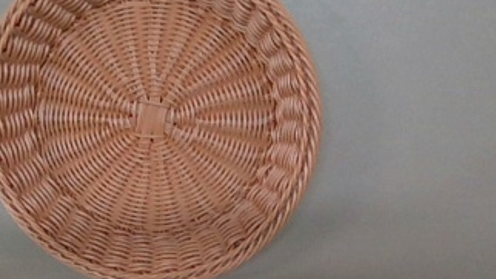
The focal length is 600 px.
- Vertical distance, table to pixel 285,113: 3 cm
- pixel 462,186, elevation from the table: 0 cm
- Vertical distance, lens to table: 56 cm
